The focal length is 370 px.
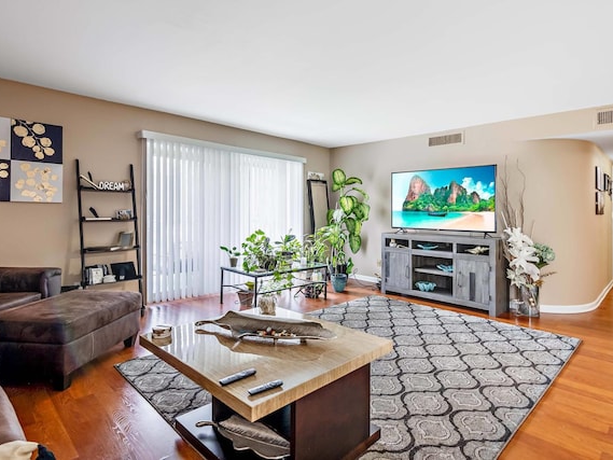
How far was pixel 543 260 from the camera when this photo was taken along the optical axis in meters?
4.20

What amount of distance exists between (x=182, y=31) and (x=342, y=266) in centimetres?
400

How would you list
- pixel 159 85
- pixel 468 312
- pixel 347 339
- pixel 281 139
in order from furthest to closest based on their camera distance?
pixel 281 139, pixel 468 312, pixel 159 85, pixel 347 339

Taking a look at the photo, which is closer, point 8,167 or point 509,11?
point 509,11

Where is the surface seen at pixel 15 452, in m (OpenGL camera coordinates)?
(-0.65, -0.50, -0.85)

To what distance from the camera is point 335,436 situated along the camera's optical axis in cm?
172

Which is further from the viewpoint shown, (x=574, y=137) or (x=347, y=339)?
(x=574, y=137)

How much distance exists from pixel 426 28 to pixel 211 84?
2.05 m

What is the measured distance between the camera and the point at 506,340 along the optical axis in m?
3.35

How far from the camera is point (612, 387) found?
244 cm

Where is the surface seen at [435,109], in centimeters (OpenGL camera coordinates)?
(149, 139, -419)

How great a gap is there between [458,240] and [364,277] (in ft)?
7.00

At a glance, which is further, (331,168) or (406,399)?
(331,168)

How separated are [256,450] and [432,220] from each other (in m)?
4.16

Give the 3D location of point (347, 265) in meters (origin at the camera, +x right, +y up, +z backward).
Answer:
(0.66, -0.57, -5.87)

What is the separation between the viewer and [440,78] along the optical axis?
3246 mm

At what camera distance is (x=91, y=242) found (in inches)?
165

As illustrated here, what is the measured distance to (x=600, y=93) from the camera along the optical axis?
3510 millimetres

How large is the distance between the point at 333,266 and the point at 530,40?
4.08 metres

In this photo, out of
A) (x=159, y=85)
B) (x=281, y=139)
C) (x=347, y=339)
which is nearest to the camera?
(x=347, y=339)

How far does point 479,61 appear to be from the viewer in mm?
2889

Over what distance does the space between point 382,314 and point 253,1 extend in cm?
331

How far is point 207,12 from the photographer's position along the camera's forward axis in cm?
229
